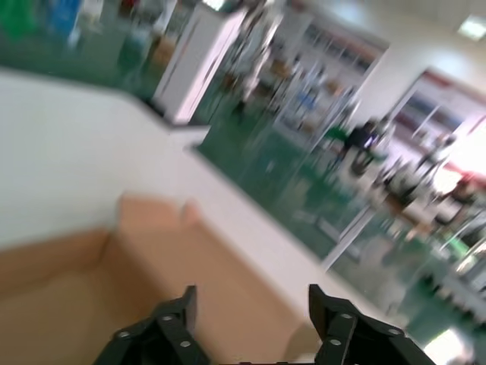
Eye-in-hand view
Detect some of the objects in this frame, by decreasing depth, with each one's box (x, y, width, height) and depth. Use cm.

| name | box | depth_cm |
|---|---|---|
| cardboard box | [270, 60, 22, 18] | 605.1 |
| green bag | [324, 127, 24, 15] | 544.8 |
| cardboard box | [150, 36, 26, 31] | 487.5 |
| cardboard box | [0, 195, 318, 170] | 28.6 |

